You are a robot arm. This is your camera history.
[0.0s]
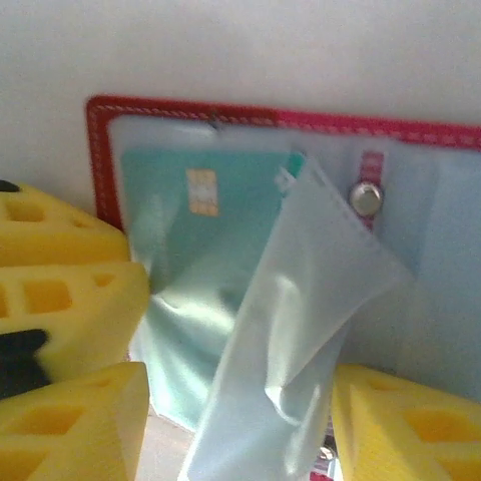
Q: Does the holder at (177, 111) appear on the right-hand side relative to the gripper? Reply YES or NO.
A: NO
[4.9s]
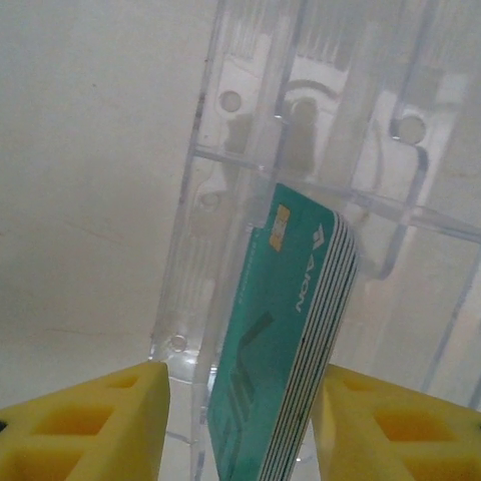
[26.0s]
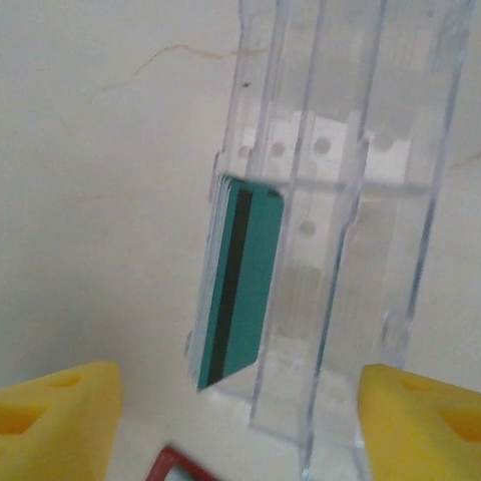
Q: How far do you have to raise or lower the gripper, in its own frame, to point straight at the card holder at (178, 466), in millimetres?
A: 163 millimeters down
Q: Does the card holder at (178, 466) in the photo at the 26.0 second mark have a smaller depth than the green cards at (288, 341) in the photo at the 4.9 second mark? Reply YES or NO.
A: NO
